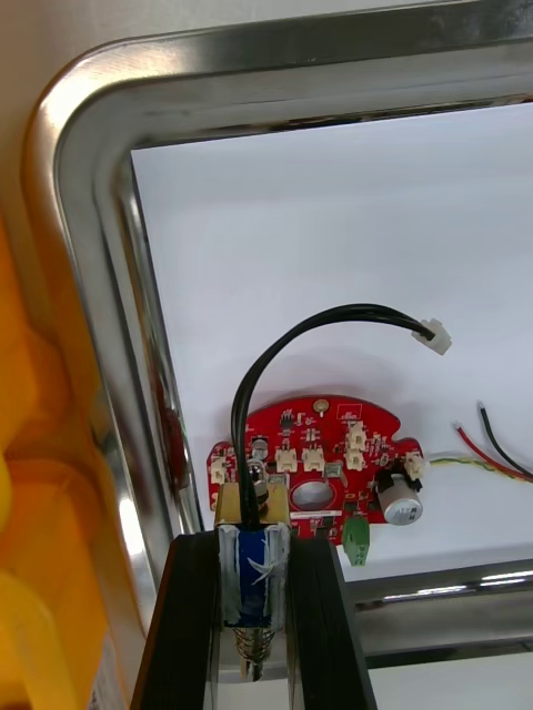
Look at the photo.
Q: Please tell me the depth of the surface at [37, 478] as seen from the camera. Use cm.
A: 18.3 cm
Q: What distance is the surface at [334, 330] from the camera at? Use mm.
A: 175 mm
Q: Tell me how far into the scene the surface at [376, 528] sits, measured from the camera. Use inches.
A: 8.3 in
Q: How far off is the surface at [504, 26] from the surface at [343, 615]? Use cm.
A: 15.2 cm
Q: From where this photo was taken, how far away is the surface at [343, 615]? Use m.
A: 0.077 m
